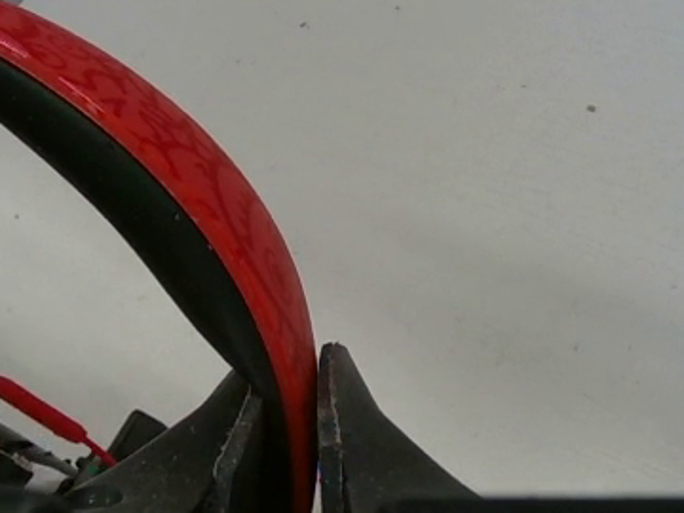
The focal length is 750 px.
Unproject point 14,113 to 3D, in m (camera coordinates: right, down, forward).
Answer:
(-0.048, -0.021, 0.108)

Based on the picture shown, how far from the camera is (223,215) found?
0.356 ft

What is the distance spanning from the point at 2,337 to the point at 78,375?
10.4 cm

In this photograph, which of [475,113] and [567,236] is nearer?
[567,236]

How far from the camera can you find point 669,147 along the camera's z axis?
1.627 feet

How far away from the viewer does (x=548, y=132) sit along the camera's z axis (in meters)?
0.54

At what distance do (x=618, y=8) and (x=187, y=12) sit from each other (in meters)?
0.42

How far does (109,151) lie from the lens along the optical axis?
10.4 cm

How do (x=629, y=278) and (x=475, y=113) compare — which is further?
(x=475, y=113)

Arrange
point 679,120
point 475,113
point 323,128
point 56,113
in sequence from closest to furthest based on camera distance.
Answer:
point 56,113 < point 679,120 < point 475,113 < point 323,128

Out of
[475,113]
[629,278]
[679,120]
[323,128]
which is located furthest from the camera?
[323,128]

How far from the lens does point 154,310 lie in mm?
595

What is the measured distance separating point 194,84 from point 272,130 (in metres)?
0.12

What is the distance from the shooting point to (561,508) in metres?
0.04

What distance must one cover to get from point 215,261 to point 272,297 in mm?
11

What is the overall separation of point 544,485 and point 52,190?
52.8cm

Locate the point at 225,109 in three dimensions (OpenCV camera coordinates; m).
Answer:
(-0.106, -0.133, 0.677)

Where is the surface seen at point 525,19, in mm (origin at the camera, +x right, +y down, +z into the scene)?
(145, -187, 594)

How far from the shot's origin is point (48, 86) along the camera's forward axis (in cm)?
10.4

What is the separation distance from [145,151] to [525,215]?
0.44 metres

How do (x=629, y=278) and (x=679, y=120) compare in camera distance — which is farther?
(x=679, y=120)

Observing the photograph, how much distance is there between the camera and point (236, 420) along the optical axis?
10.1 centimetres

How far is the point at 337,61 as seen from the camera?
0.65 meters
